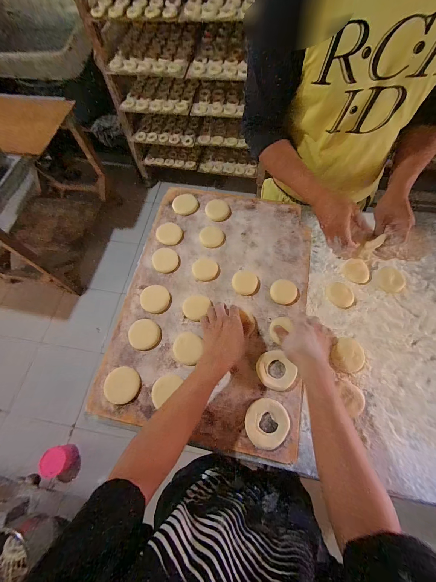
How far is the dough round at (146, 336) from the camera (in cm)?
54.2
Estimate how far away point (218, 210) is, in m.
0.666
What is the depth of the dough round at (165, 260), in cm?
61.2
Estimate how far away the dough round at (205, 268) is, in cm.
59.6
